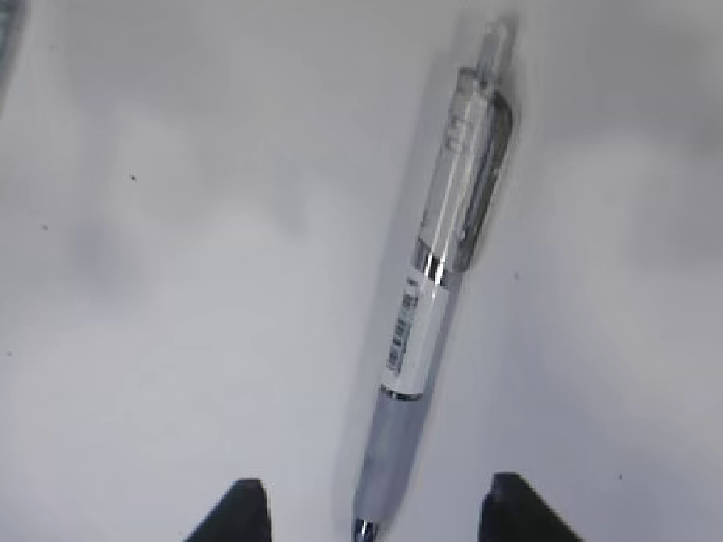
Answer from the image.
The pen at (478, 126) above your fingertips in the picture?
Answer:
Yes.
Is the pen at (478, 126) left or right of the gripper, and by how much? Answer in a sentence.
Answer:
Lining my fingers up with the pen at (478, 126) takes a sideways move of 28mm right.
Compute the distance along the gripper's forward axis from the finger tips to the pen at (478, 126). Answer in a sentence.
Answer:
The pen at (478, 126) lies ahead of the gripper tips, along the gripper axis, by 87mm.
